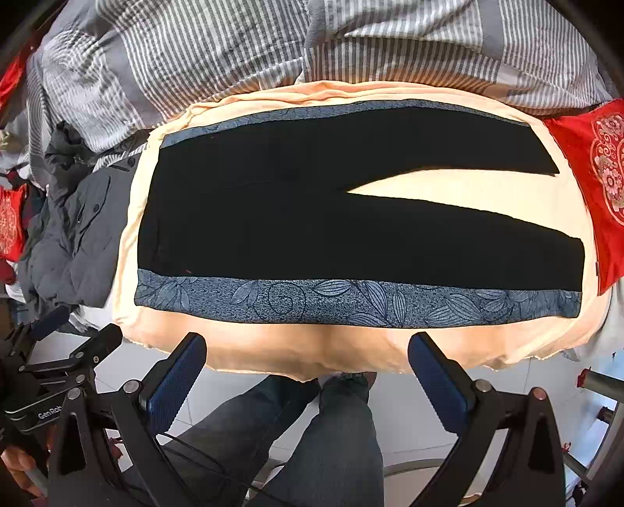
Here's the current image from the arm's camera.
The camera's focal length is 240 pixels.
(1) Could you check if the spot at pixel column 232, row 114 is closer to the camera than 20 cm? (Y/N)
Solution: N
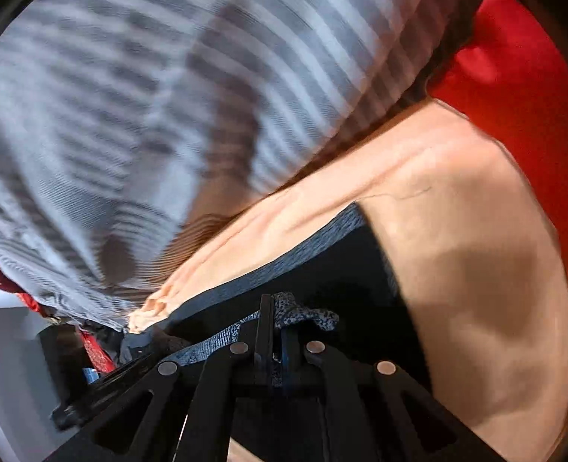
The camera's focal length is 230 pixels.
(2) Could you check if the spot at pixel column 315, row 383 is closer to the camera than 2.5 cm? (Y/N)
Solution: N
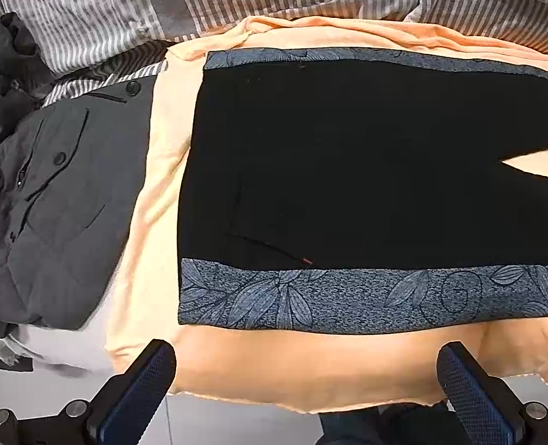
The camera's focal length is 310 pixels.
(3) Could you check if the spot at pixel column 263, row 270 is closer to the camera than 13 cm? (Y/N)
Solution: N
